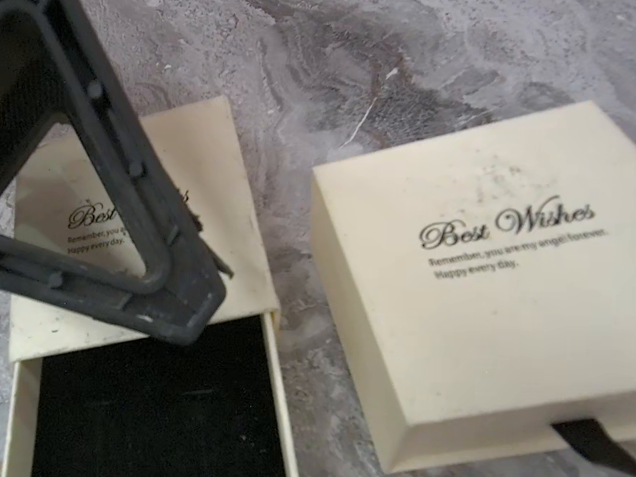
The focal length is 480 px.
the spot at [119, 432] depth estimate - 12.1 cm.
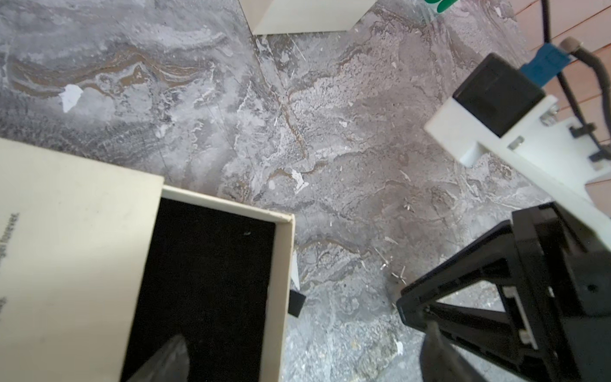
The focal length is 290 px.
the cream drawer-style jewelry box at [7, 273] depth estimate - 8.0 cm.
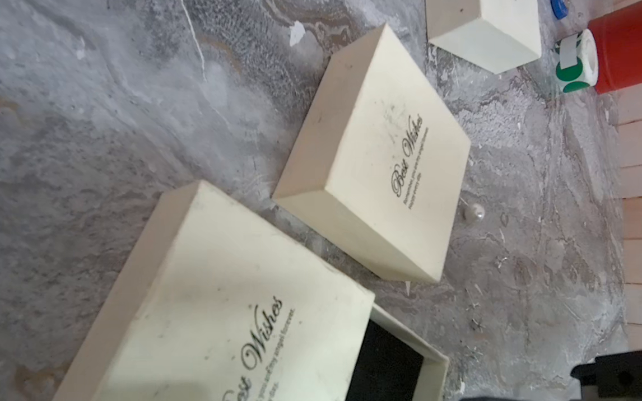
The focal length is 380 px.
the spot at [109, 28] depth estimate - 12.8 cm.
